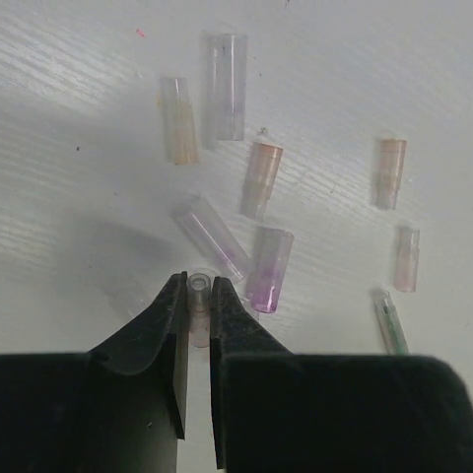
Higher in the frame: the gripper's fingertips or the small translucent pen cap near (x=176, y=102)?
the small translucent pen cap near (x=176, y=102)
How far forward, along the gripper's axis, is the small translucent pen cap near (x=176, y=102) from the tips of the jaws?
approx. 0.058 metres
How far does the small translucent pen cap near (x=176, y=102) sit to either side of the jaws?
left by 0.010 metres
